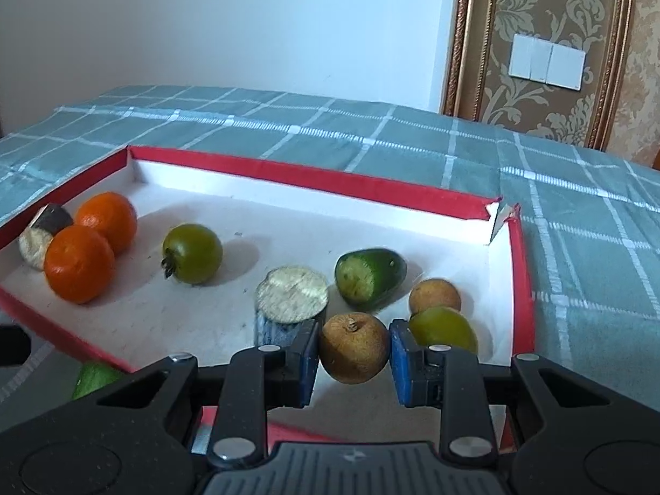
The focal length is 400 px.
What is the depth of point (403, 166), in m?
0.391
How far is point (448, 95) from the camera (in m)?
0.741
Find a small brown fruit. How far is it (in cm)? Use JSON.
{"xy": [355, 342], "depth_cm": 12.1}
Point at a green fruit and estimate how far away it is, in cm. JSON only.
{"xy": [190, 247], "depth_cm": 20.5}
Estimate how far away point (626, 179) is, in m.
0.430
